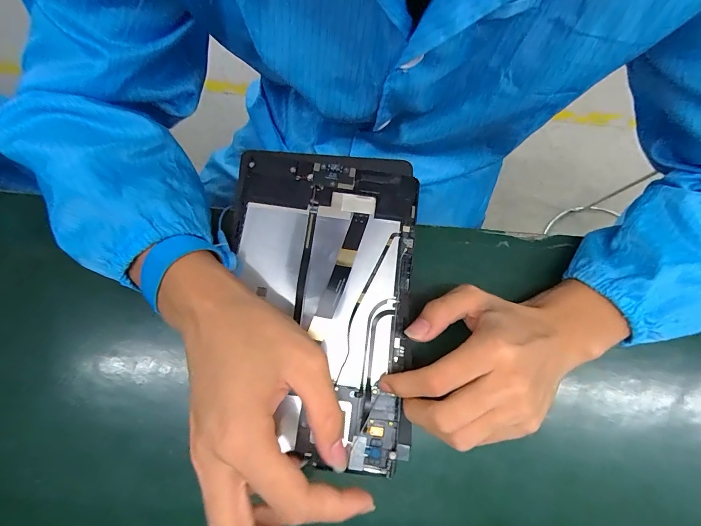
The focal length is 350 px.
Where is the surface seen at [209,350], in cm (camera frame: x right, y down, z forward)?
(-8.6, 5.3, 21.2)

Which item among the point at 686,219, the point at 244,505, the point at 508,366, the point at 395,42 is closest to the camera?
the point at 244,505

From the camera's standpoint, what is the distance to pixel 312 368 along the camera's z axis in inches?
8.35

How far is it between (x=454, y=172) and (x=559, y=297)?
19.6 cm

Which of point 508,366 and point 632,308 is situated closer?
point 508,366

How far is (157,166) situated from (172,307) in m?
0.122

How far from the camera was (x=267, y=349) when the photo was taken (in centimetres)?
20.4

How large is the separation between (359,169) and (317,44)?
99mm

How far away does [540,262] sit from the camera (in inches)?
12.91

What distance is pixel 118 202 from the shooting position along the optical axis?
23.4 cm

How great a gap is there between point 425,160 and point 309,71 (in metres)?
0.186

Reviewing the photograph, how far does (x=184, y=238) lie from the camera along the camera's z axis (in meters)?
0.245

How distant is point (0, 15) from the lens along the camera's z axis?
2.791 ft

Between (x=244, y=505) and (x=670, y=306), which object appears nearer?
(x=244, y=505)

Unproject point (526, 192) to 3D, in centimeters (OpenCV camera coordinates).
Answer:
(59.5, -24.0, 118.6)

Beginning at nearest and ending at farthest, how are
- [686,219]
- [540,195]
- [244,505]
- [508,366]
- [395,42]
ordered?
[244,505], [508,366], [395,42], [686,219], [540,195]

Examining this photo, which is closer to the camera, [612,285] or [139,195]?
[139,195]

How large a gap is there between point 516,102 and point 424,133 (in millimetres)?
104

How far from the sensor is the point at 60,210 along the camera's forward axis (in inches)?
9.63

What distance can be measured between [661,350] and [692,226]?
11.6cm

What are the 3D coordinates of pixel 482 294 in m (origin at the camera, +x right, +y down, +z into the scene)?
(0.101, 0.024, 0.269)

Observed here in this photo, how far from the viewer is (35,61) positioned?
276mm

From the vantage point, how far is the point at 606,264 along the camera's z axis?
10.97 inches
